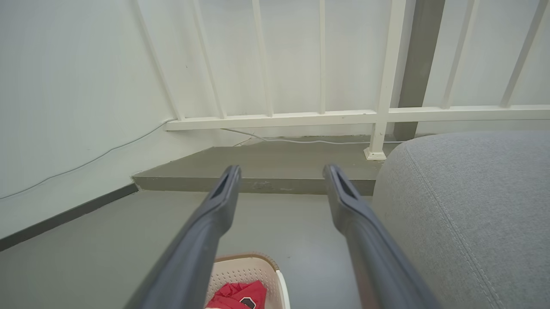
Prompt: Report the depth difference of pixel [199, 62] with respect to pixel [212, 73].
Response: Pixel [199, 62] is farther by 13.0 cm.

Prompt: Which one is farther, camera-wise: pixel [442, 153] or pixel [309, 128]?
Response: Pixel [309, 128], by depth.

Prompt: Kindly provide the distance between pixel [479, 103] and pixel [199, 62].
Response: About 107.5 cm, straight-line.

Prompt: How far away from the viewer does pixel [116, 242] sit?
Response: The depth is 70.7 cm.

Prompt: Measure how far pixel [326, 90] and pixel [116, 242] are from each other.
Response: roughly 102.1 cm

Prompt: How far is pixel [479, 103] from where the picture was taken?
Response: Roughly 71.1 cm.

